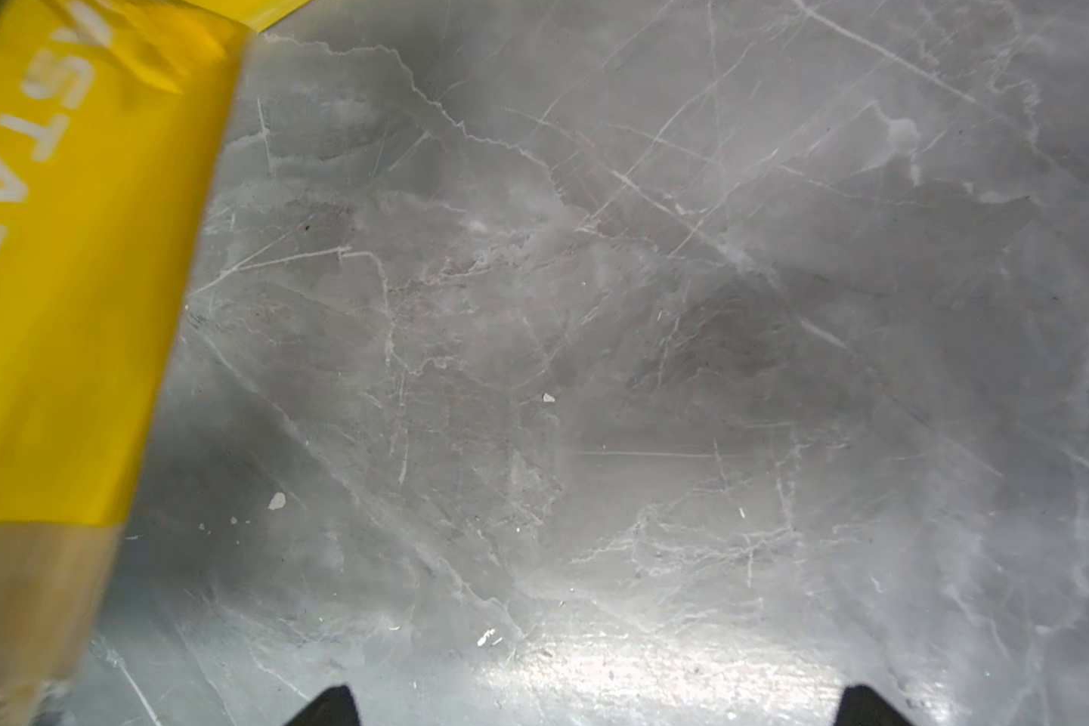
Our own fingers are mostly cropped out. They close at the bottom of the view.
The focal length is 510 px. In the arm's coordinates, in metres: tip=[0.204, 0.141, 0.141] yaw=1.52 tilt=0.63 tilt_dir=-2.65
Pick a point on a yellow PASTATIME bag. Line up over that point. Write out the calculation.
Yellow PASTATIME bag: at (8, 297)
Going straight down, the gripper lands at: (697, 565)
Offset right in the picture ≈ -0.135 m
Offset up in the picture ≈ 0.080 m
Picture right, in the arm's axes = (cos(yaw), sin(yaw)) = (cos(1.52), sin(1.52)) = (0.051, 0.999)
Picture up, in the arm's axes = (-sin(yaw), cos(yaw)) = (-0.999, 0.051)
Move = offset right * picture right + offset up * picture up = -0.135 * (0.051, 0.999) + 0.080 * (-0.999, 0.051) = (-0.087, -0.131) m
Goal = tip + move = (0.204, 0.141) + (-0.087, -0.131) = (0.117, 0.010) m
Distance to move = sqrt((-0.087)^2 + (-0.131)^2) = 0.157 m
Already lined up (within 0.02 m)? 0.157 >= 0.02, so no
